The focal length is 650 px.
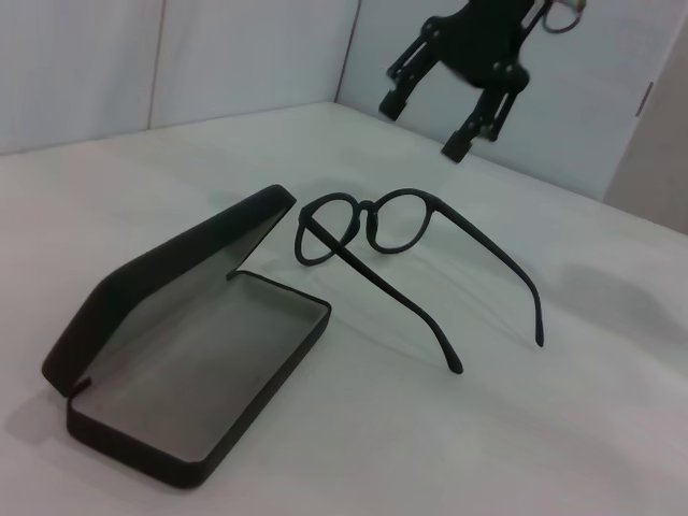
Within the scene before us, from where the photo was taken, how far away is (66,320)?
349 millimetres

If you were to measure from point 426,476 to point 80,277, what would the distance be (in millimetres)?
226

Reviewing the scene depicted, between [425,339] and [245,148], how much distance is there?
32.7 cm

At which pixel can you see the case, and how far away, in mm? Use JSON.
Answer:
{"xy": [203, 355], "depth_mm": 331}

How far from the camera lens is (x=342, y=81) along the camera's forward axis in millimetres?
942

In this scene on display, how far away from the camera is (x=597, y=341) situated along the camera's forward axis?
484 millimetres

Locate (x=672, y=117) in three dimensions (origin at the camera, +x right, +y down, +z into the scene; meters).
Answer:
(0.439, -0.188, 0.866)

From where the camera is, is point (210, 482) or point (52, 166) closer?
point (210, 482)

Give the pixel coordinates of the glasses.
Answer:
[368, 208]

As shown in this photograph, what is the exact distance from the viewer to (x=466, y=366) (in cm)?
40.9

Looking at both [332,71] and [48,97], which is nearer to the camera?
[48,97]

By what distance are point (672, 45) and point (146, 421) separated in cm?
74.6

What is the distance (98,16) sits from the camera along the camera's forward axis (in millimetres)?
522

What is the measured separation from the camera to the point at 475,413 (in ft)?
1.20

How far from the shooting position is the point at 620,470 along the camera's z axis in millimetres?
354

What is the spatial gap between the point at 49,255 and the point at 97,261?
0.088 ft

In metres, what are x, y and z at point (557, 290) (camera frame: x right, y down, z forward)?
(0.184, 0.025, 0.551)

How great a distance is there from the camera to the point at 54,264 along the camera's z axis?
15.46 inches

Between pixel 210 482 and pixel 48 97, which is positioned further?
pixel 48 97
